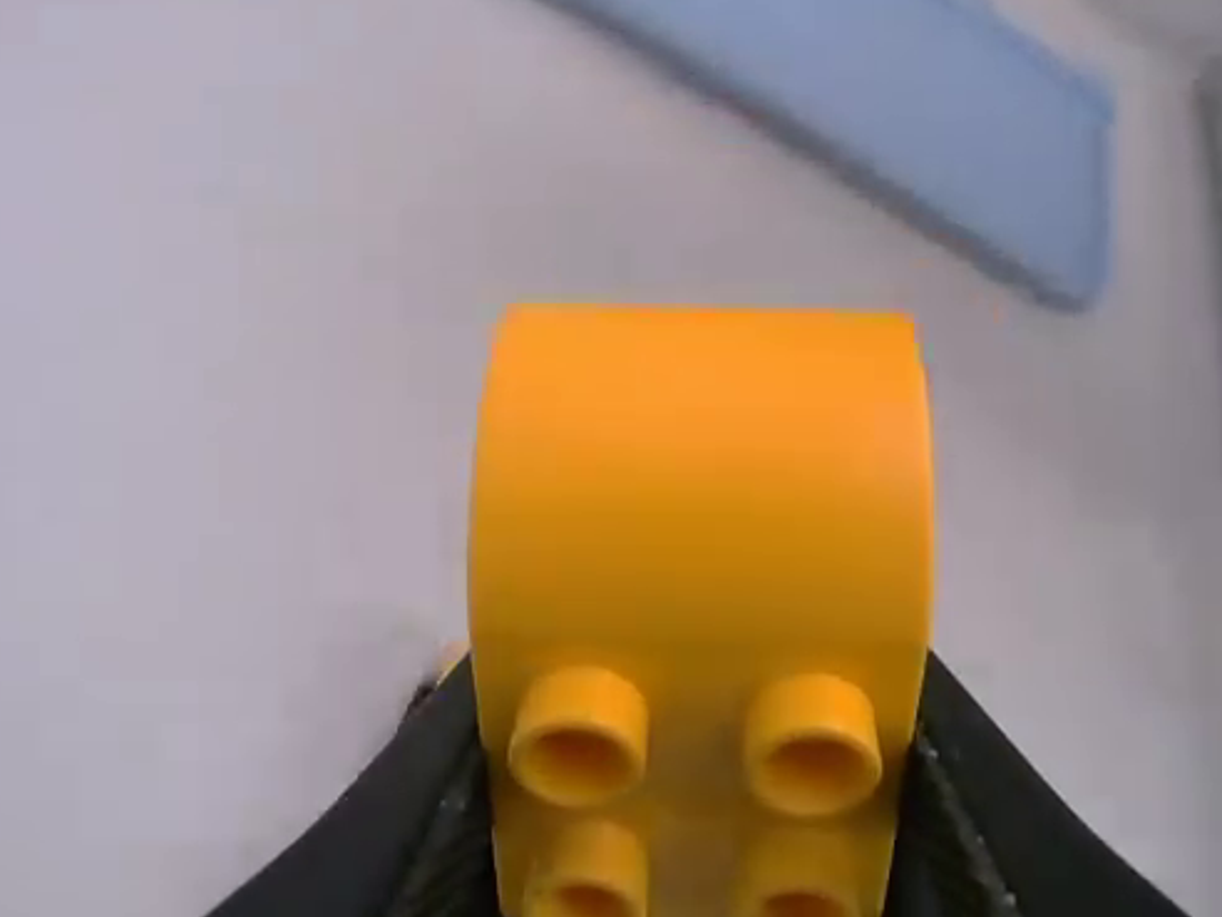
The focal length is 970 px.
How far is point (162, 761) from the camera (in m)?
0.217
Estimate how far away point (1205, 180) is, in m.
0.674
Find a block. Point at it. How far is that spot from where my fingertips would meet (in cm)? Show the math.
Where the fingertips would meet: pixel (701, 684), depth ~ 9.5 cm
Block: pixel (701, 475), depth ~ 6.3 cm
Forward = object depth - fingertip depth = 6.3 - 9.5 = -3.2 cm
Right of the fingertips ~ 0.0 cm
Down from the fingertips ~ -2.5 cm
Straight-line distance = sqrt(forward**2 + right**2 + down**2) = sqrt((-3.2)**2 + 0.0**2 + (-2.5)**2) = 4.1 cm
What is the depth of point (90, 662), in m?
0.223
